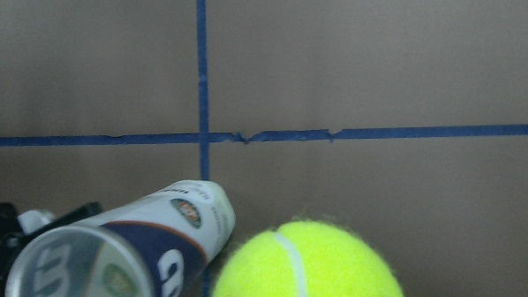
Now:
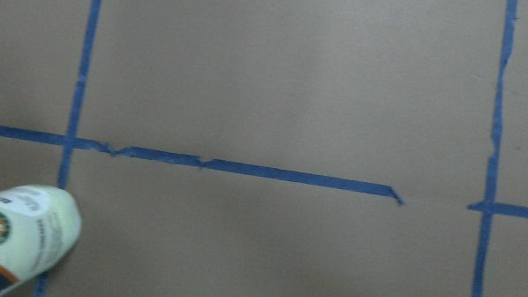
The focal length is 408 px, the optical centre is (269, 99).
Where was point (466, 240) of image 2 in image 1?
out of view
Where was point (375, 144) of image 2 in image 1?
[503, 84]
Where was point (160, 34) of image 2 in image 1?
[267, 23]
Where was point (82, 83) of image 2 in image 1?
[204, 82]
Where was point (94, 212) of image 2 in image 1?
[240, 199]
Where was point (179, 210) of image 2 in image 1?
[320, 183]
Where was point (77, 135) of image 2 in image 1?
[209, 130]
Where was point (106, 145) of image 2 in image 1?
[238, 134]
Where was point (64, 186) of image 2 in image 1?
[208, 179]
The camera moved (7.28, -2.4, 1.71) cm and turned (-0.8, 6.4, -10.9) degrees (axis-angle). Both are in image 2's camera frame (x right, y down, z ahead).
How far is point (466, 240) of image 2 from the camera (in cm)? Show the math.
Same point in image 1: out of view, so can't triangulate
Depth by eye ≈ 37.2 cm
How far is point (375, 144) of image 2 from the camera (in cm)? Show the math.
Same point in image 1: (503, 84)
Lens distortion: small
Corrected for the turn = (503, 84) rotated by (0.8, -6.4, 10.9) degrees = (445, 117)
Parallax in x = 445 - 375 = 70 px
Pixels from centre = 445 - 269 = 176 px
Depth = (focal length · move right - pixels from centre · move ahead) / parallax = (408 · 7.28 - 176 · 1.71) / 70 = (2970.24 - 300.96) / 70 = 2669.28 / 70 = 38.1 cm
